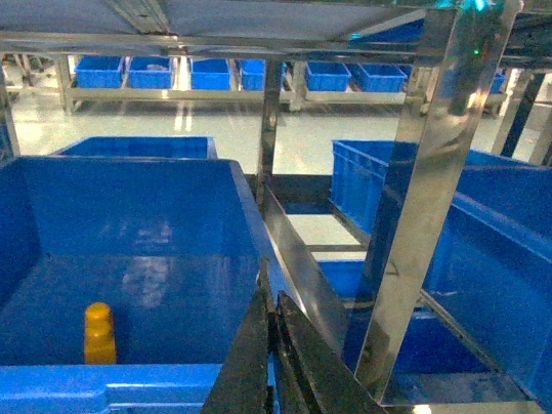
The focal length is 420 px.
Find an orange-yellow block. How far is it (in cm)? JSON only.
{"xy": [98, 333], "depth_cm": 42.9}
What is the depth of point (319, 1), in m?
0.23
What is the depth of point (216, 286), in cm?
62.1
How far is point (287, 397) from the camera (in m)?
0.09
